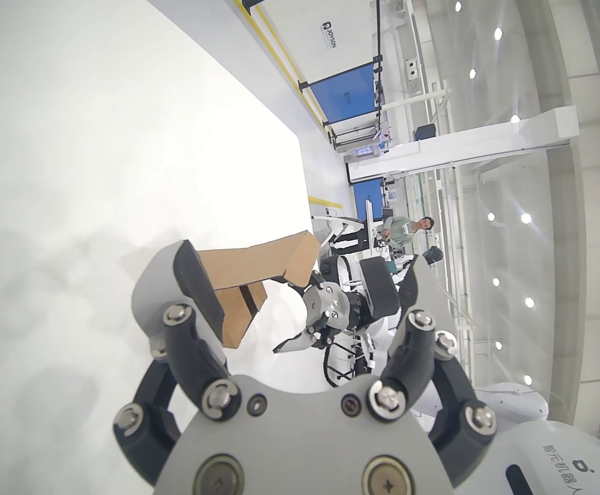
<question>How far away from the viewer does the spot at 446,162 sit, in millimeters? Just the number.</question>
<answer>4561</answer>
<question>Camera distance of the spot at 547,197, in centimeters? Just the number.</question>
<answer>394.0</answer>
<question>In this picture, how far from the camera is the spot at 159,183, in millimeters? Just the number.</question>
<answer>263</answer>
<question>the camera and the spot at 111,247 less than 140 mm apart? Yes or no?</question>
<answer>No.</answer>
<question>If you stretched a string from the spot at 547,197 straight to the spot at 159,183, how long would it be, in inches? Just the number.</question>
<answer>239.8</answer>
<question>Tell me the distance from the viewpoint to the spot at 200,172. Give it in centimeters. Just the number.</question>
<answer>33.3</answer>
